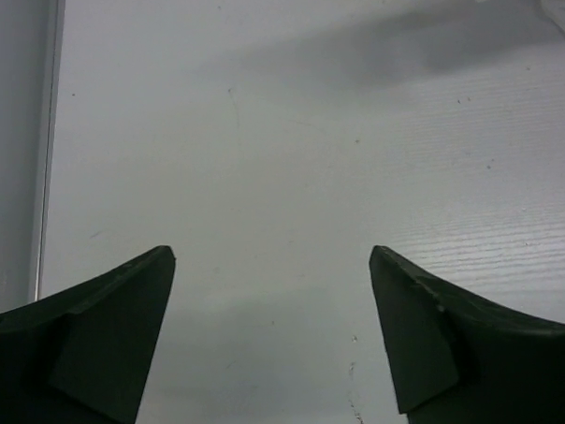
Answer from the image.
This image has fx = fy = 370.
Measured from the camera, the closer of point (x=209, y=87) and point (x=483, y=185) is point (x=483, y=185).
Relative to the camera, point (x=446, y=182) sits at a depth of 27.9 cm.
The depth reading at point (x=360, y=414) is 25.4 cm.
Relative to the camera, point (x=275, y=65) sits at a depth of 33.1 cm.
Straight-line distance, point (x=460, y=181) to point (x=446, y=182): 1.0 cm.
